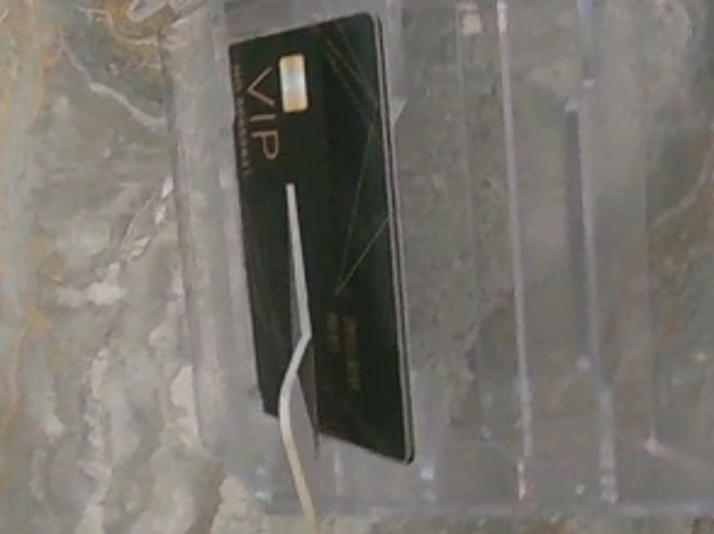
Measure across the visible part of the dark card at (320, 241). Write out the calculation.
Real span ≈ 8.5 cm
Endpoints: (302, 27), (337, 438)
Apparent span = √((337 - 302)² + (438 - 27)²) = 412 px
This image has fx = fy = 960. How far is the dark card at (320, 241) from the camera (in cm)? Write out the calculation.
Depth = focal length · real span / apparent span = 960 · 8.5 / 412 = 19.8 cm
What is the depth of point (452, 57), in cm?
22.2
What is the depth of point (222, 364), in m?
0.232
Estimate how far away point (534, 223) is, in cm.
22.6
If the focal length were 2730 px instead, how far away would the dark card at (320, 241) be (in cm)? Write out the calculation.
Depth = focal length · real span / apparent span = 2730 · 8.5 / 412 = 56.3 cm
